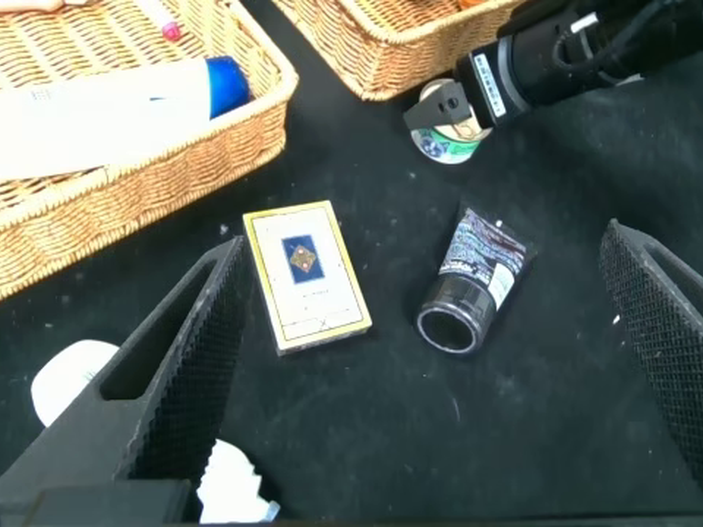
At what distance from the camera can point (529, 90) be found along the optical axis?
0.30m

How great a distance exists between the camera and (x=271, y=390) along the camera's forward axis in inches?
11.59

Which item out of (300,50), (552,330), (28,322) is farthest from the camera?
(300,50)

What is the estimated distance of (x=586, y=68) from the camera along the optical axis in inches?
10.20

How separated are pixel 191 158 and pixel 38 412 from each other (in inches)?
6.27

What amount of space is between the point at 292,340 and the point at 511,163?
0.836ft

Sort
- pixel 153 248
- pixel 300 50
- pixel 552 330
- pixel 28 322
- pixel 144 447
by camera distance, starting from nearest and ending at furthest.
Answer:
1. pixel 144 447
2. pixel 28 322
3. pixel 153 248
4. pixel 552 330
5. pixel 300 50

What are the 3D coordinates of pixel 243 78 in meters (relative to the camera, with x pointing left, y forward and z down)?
(0.078, 0.352, -0.136)

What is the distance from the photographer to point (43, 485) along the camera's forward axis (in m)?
0.07

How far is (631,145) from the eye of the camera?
1.501ft

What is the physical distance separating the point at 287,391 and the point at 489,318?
0.450 feet

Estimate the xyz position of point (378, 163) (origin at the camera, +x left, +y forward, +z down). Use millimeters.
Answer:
(-23, 381, -81)

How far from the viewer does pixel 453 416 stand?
0.30 meters

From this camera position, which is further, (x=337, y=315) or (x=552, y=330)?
(x=552, y=330)

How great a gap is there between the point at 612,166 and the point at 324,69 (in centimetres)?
28.8

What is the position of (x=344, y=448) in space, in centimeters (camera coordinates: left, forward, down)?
(0.3, 28.1, 11.0)

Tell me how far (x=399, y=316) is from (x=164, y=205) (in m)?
0.17

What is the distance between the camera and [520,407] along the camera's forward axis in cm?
31.5

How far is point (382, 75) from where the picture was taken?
39.4 cm

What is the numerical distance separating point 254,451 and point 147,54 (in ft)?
1.01

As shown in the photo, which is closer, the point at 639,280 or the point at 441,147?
the point at 639,280

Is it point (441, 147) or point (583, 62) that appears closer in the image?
point (583, 62)

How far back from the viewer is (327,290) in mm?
313
